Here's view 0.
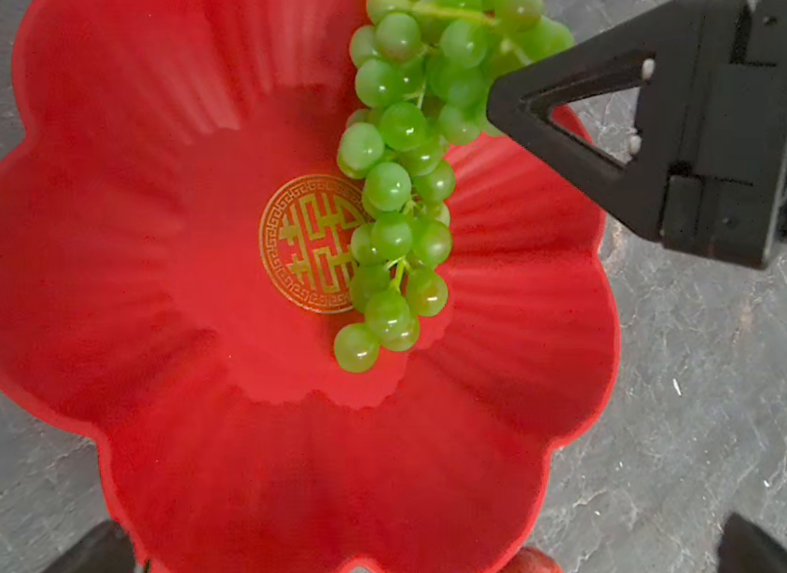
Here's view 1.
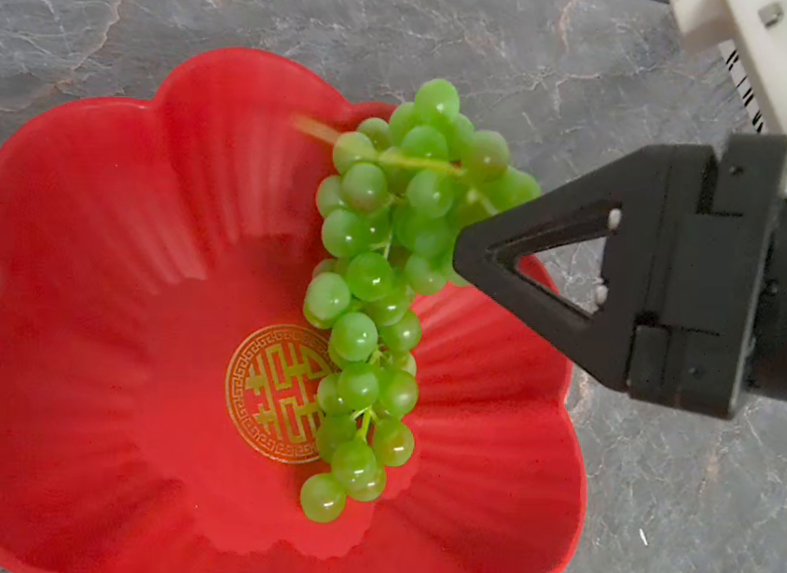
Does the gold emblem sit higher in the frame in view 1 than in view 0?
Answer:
no
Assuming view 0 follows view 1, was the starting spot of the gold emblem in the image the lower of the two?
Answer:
yes
